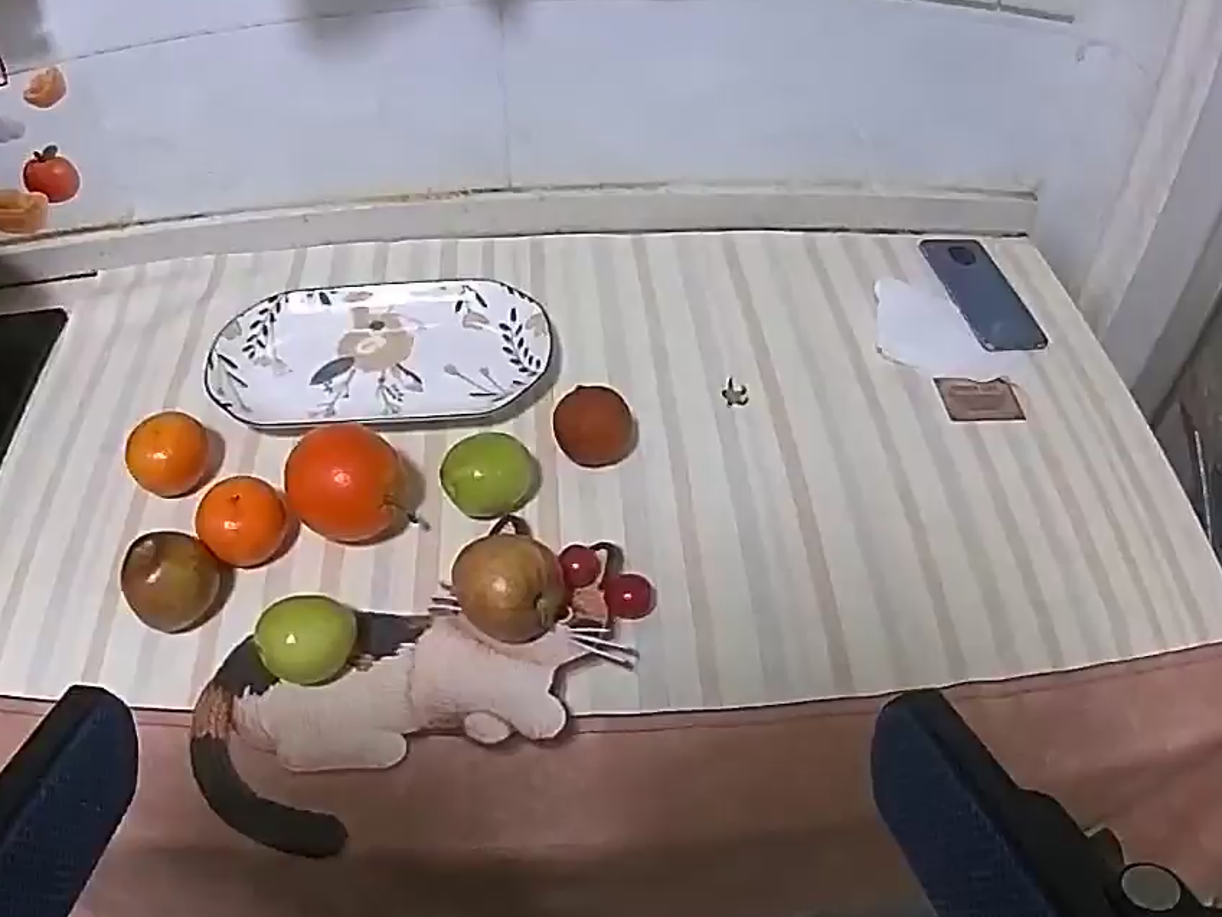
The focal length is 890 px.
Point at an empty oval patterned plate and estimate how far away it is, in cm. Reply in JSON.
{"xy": [525, 356], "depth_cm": 69.6}
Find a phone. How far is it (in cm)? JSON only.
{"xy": [986, 293], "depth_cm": 73.9}
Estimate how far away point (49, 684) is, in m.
0.533
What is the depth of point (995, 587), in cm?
54.4
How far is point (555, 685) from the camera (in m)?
0.525
